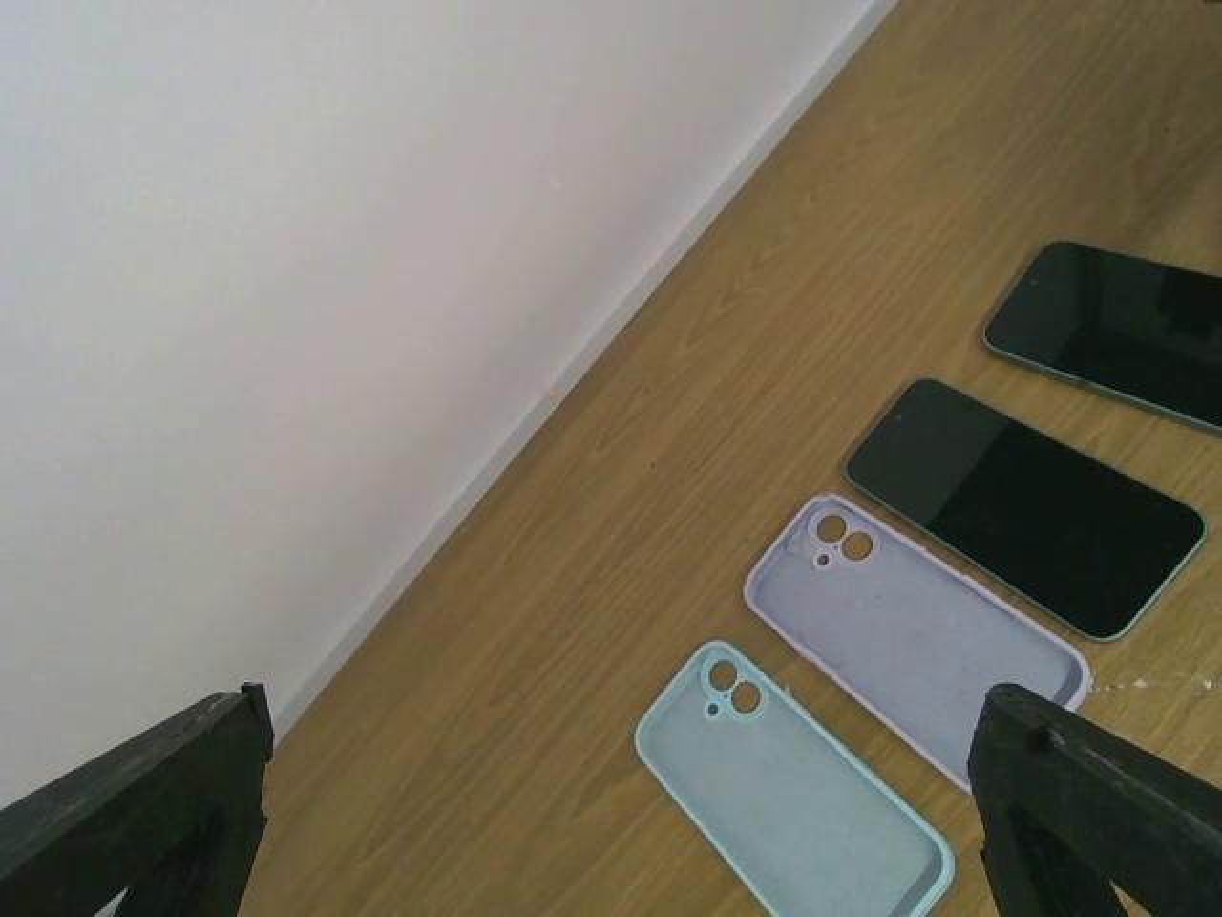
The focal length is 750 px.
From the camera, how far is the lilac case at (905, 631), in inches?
I'd estimate 13.9 in.
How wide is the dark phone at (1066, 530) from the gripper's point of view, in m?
I'd estimate 0.069 m.
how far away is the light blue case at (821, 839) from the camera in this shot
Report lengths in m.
Its depth is about 0.337 m.
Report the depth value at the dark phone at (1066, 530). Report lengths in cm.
The dark phone at (1066, 530) sits about 33.4 cm away.
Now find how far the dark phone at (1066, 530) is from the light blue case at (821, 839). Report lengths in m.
Best guess: 0.178 m.
